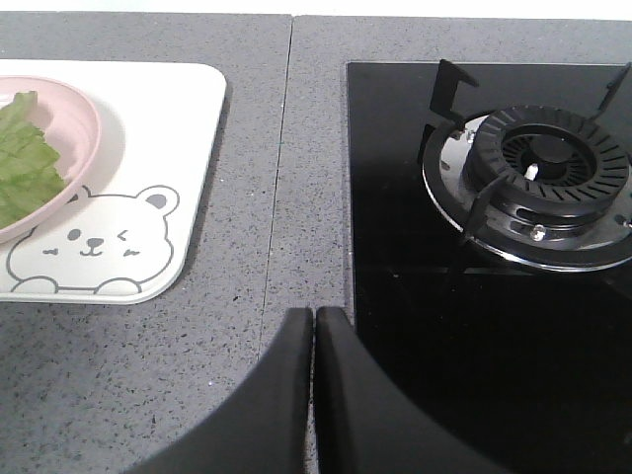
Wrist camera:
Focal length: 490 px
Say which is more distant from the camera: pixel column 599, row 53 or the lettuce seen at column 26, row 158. Pixel column 599, row 53.
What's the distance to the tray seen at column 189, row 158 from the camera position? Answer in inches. 16.3in.
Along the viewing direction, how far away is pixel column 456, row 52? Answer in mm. 524mm.
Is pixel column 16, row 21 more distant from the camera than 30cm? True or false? True.
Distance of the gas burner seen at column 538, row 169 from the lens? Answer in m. 0.361m.
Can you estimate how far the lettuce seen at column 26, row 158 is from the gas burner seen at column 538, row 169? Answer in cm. 38.7cm.
